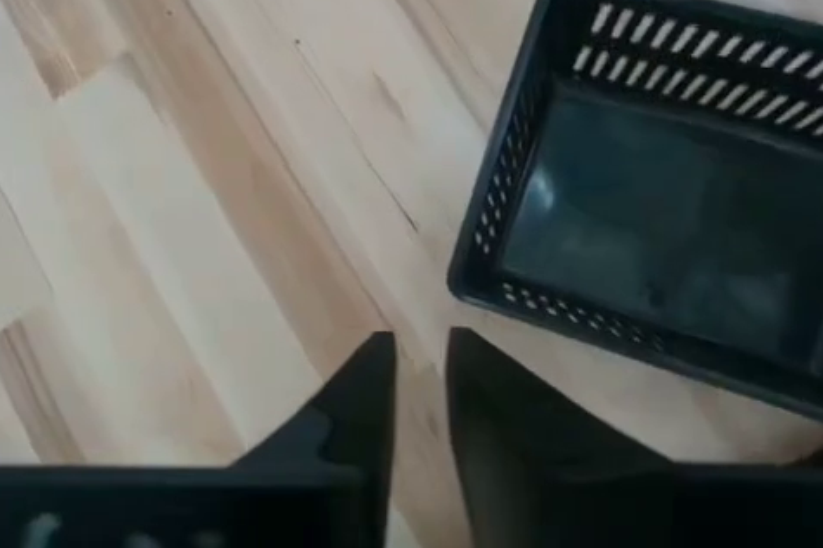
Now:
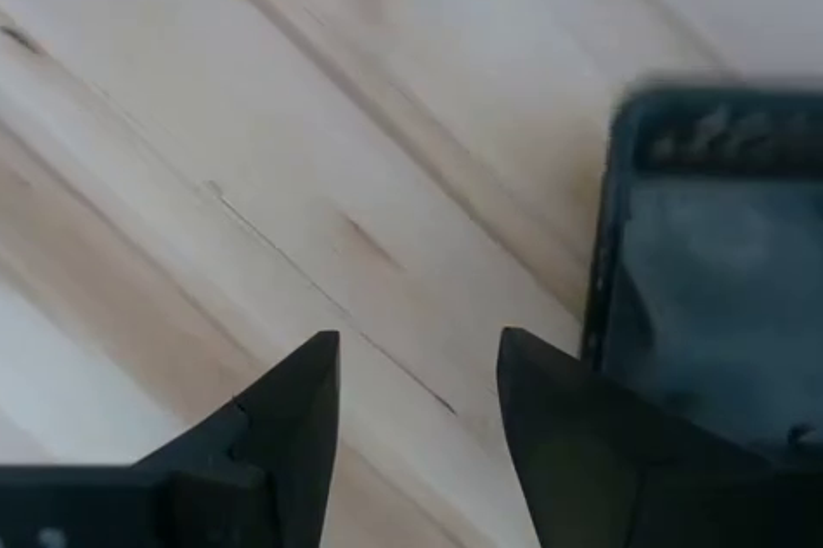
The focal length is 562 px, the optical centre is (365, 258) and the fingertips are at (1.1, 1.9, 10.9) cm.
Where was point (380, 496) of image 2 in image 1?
[354, 297]
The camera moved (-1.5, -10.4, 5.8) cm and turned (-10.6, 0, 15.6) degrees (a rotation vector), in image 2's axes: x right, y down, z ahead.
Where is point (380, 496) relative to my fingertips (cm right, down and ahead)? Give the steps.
Same point in image 1: (354, 297)
Lens distortion: small
With the camera's turn undone = (354, 297) rotated by (10.6, 0, -15.6) degrees = (351, 196)
Shift in y = 196 - 496 = -300 px
Pixels from centre = 196 - 258 = -62 px
Depth = (focal length · move down - pixels from centre · move ahead) / shift = (562 · (-10.4) - (-62) · 5.8) / (-300) = (-5844.8 - (-359.6)) / (-300) = -5485.2 / (-300) = 18.3 cm
Right of the camera = (x - centre x) · depth / focal length = (380 - 365) · 18.3 / 562 = 0.5 cm
Down from the camera = (y - centre y) · depth / focal length = (496 - 258) · 18.3 / 562 = 7.7 cm
Offset = (right, down, depth) - fingertips = (0.5, 7.7, 18.3) - (1.1, 1.9, 10.9) = (-0.6, 5.8, 7.4) cm
If I closed now, would that point be between the fingertips? no
